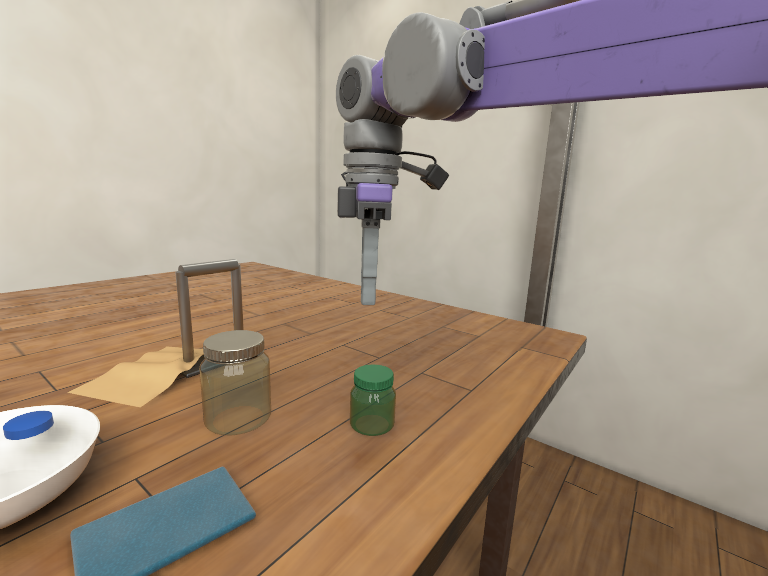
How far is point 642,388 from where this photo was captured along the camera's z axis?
1512 millimetres

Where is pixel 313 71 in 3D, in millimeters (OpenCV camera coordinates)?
(-408, -1252, 2217)

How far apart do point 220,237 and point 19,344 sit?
1.234m

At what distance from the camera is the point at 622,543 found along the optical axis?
1.280 meters

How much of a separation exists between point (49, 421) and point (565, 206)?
167.2 centimetres

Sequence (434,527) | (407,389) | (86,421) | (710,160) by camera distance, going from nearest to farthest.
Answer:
1. (434,527)
2. (86,421)
3. (407,389)
4. (710,160)

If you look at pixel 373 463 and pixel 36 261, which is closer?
pixel 373 463

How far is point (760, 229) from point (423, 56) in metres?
1.491

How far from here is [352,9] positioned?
2043 mm

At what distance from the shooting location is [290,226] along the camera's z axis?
7.474 ft

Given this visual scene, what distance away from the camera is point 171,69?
64.33 inches

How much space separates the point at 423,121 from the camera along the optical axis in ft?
6.227

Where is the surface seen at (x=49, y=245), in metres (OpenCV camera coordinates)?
(-1.235, -0.157, 1.415)

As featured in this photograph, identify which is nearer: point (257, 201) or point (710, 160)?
point (710, 160)

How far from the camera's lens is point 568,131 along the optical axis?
140.9 centimetres

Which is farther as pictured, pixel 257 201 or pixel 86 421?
pixel 257 201

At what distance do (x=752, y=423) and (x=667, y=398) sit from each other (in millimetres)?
241

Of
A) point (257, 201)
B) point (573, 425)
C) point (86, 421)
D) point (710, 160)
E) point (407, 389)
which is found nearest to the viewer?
point (86, 421)

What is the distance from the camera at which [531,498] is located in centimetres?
145.9

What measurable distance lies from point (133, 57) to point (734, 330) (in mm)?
2447

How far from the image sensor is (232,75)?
1.846m

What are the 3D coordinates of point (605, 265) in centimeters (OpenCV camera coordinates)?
(87.8, -8.9, 152.0)

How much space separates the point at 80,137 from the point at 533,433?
2260mm
